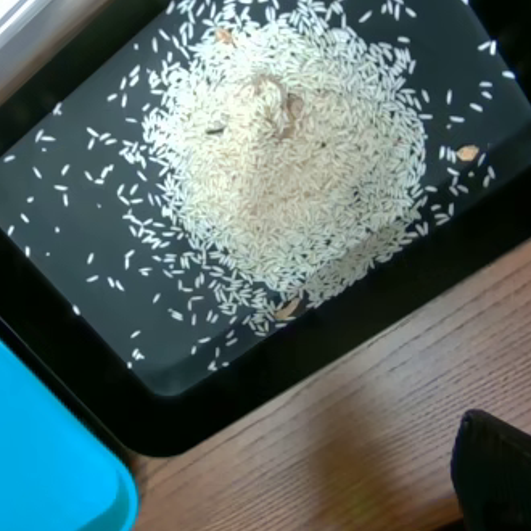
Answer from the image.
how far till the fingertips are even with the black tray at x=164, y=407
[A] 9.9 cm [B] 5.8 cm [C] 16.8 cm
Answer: C
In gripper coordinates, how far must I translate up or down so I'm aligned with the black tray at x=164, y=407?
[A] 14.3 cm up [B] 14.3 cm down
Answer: B
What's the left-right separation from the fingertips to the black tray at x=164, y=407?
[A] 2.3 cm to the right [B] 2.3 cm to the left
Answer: B
